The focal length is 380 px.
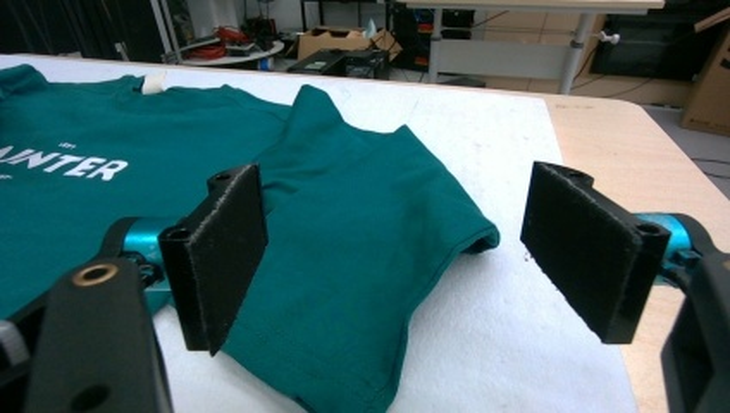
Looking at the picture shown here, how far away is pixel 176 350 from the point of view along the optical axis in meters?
0.148

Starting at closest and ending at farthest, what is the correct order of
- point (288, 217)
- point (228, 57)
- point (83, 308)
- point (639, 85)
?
point (83, 308) → point (288, 217) → point (639, 85) → point (228, 57)

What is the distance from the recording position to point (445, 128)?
1.075 feet

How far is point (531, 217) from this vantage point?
10.8 centimetres

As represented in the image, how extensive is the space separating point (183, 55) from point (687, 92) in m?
3.099

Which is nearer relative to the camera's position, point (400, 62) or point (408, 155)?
point (408, 155)

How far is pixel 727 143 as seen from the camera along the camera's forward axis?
1795 mm

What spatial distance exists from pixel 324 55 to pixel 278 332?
1798 mm

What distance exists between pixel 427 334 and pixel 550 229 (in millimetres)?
77

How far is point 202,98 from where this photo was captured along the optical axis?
1.211ft

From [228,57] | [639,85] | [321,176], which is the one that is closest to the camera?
[321,176]

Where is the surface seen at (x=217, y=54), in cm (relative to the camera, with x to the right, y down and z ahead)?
(-104.5, -108.2, 265.5)

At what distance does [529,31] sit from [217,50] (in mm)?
2154

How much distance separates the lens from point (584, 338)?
0.155 metres

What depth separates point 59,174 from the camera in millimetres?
255

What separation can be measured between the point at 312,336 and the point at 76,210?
0.564ft

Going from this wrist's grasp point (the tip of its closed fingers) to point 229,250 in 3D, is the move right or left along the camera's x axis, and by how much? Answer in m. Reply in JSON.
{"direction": "left", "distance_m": 0.039}

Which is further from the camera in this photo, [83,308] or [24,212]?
[24,212]

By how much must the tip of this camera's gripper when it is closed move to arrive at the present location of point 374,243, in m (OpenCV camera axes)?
(-0.004, 0.013, 0.083)

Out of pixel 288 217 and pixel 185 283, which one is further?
pixel 288 217

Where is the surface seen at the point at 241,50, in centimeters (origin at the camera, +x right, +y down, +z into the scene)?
(-89.4, -113.3, 272.1)

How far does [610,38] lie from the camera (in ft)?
6.649

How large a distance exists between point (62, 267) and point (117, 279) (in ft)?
0.538

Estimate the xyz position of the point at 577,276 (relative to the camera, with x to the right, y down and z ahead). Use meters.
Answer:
(0.051, 0.017, 0.089)

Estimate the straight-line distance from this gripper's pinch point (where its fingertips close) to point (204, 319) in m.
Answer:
0.059

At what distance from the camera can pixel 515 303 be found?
0.169 metres

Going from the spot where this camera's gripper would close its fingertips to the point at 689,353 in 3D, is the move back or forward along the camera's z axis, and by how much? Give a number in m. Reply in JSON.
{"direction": "back", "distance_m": 0.047}
